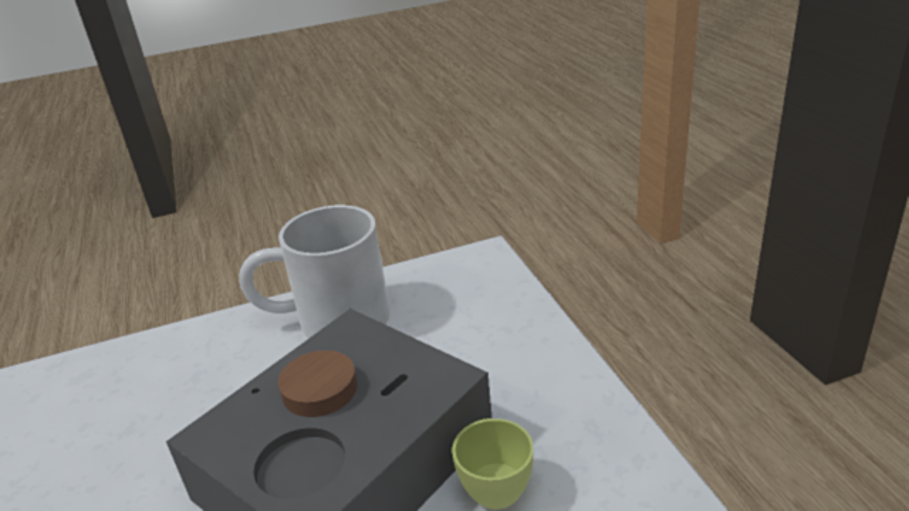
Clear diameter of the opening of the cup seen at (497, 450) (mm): 43 mm
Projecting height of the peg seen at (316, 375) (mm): 12 mm
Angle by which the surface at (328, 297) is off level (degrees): 90 degrees
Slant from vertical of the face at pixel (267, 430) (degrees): 90 degrees
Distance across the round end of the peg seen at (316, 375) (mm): 46 mm
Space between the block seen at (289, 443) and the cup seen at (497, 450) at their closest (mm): 6 mm
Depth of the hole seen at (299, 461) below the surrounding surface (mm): 7 mm
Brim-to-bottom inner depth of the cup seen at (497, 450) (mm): 30 mm
